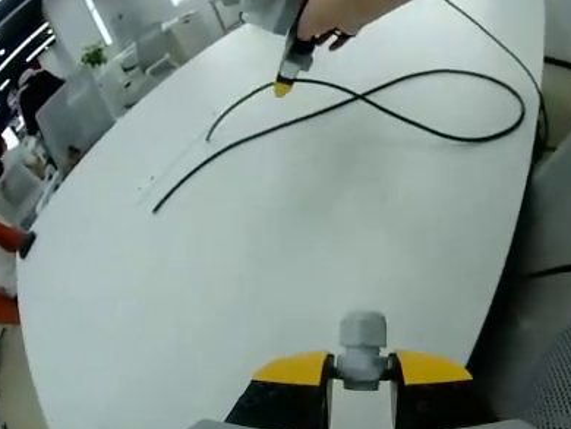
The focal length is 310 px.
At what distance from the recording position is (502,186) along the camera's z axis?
287mm

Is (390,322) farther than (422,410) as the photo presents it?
Yes

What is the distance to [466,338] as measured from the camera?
8.54 inches

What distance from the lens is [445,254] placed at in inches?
10.75

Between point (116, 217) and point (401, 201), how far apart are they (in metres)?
0.530

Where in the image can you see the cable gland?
(362, 338)

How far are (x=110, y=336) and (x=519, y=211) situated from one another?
0.558m

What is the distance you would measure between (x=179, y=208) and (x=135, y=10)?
5.117 m

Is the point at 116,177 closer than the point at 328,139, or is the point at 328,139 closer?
the point at 328,139

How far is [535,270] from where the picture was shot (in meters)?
0.209

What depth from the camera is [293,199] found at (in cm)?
39.7

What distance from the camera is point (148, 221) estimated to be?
500 millimetres

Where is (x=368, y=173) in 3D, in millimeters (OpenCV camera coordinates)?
(103, -52, 377)

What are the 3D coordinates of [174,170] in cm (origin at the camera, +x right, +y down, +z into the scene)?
(-21.5, -8.2, 56.7)

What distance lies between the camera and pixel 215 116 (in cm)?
64.3

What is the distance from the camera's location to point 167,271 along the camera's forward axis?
0.410m

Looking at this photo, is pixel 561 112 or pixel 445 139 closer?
pixel 445 139

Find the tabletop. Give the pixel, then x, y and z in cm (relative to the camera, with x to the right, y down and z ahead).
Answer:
(252,227), at (-4.2, 1.7, 39.5)

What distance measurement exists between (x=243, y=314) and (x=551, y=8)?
2.322m
